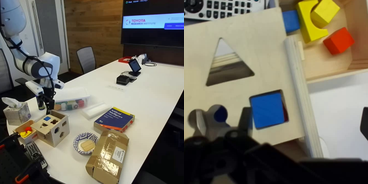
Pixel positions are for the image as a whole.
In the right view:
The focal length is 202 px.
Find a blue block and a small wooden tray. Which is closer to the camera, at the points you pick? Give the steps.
Blue block: at (267, 109), depth ≈ 19.7 cm
Small wooden tray: at (361, 24), depth ≈ 29.6 cm
Compare the depths: 19.7 < 29.6
Answer: blue block
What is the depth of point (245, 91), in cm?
19.6
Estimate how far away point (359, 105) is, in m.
0.35
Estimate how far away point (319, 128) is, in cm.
34.2
